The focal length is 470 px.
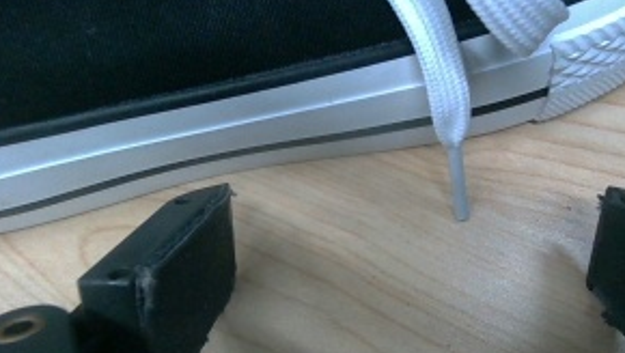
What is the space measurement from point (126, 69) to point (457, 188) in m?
0.071

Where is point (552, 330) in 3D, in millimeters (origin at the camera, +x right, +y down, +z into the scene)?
(51, 33, 92)

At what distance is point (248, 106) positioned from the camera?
0.313 feet

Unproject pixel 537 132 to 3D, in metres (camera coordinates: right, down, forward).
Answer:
(0.059, -0.012, 0.116)

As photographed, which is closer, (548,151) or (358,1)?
(358,1)

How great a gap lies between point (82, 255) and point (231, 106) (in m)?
0.051

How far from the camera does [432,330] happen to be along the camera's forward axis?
95 mm

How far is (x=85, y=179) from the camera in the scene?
104mm

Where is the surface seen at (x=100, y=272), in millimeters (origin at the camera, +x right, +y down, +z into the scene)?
(-28, 13, 66)

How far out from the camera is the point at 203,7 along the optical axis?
8.8cm

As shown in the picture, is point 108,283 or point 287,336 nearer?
point 108,283

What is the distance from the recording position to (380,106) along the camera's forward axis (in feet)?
0.329

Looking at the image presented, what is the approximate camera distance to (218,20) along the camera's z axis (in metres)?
0.089

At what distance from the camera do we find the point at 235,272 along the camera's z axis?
0.106 meters

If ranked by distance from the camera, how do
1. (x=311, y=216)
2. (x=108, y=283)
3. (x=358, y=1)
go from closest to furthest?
(x=108, y=283), (x=358, y=1), (x=311, y=216)

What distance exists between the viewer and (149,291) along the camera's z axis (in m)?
0.065

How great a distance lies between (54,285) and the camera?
10.9cm

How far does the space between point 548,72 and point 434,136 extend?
0.097 feet

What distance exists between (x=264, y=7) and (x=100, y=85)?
0.107ft

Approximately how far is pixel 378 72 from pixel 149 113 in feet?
0.146

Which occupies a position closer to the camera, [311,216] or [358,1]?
[358,1]

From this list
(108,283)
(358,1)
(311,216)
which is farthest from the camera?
(311,216)

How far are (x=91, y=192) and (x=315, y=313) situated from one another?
0.057m
